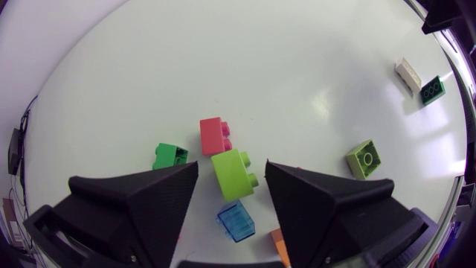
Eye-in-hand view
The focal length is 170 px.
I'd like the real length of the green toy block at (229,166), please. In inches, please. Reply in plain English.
Around 1.2 inches, longest side.
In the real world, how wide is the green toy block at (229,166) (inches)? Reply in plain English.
About 0.7 inches, judging by the image.
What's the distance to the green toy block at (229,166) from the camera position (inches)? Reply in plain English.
4.1 inches, roughly.
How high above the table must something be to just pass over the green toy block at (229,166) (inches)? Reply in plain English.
It reaches 2.5 inches.
